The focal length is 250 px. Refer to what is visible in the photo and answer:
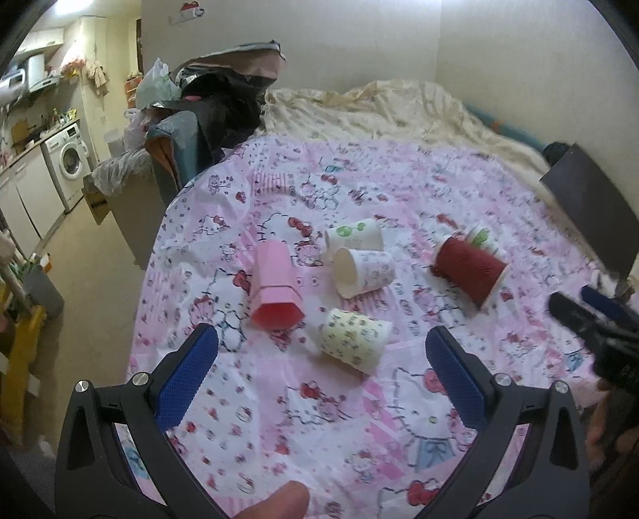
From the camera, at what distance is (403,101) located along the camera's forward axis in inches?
48.45

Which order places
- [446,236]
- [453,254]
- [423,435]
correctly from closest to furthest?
[423,435]
[453,254]
[446,236]

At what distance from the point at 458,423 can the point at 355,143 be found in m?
0.89

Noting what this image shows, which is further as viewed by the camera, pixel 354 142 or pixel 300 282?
pixel 354 142

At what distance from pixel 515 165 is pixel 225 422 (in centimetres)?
120.1

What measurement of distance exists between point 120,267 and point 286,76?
1.56 m

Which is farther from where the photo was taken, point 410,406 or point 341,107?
point 341,107

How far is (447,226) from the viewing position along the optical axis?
488mm

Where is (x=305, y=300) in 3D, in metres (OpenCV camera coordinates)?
(-0.021, 0.063, 0.344)

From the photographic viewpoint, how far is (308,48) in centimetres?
114.9

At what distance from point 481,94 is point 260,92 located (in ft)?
4.23

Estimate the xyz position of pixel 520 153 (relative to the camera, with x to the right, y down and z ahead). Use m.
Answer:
(0.856, -0.438, 0.721)

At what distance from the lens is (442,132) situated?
41.93 inches

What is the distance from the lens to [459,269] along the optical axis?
0.35m

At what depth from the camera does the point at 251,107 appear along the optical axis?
99.6cm

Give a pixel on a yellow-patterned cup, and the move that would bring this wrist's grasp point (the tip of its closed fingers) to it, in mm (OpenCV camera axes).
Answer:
[354,339], offset (35, 53, 115)

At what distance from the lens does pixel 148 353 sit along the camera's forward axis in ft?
0.87

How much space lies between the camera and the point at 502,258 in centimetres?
35.5
